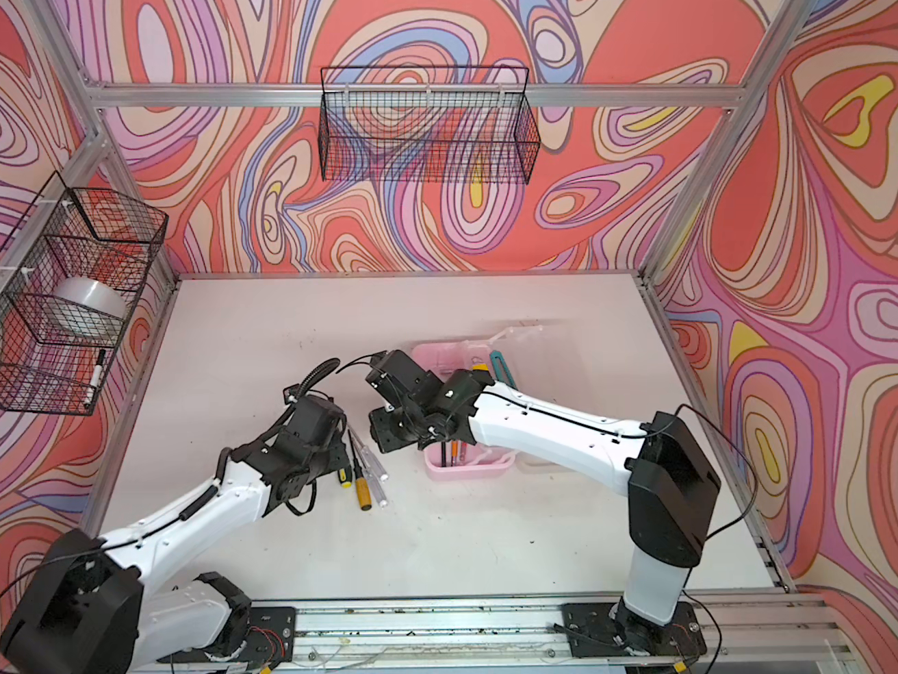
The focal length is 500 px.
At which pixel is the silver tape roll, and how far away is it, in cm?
(89, 299), 74.5 cm
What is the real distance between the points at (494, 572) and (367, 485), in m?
0.252
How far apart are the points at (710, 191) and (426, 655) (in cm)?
104.1
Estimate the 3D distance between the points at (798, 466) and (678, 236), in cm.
55.8
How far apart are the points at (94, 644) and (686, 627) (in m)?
0.787
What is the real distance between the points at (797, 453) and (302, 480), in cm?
80.4
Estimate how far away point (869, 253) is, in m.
0.695
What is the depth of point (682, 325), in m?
1.160
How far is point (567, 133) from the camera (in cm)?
101.8
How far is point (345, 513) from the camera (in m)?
0.872
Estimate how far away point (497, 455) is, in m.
0.855
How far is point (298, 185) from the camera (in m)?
1.093
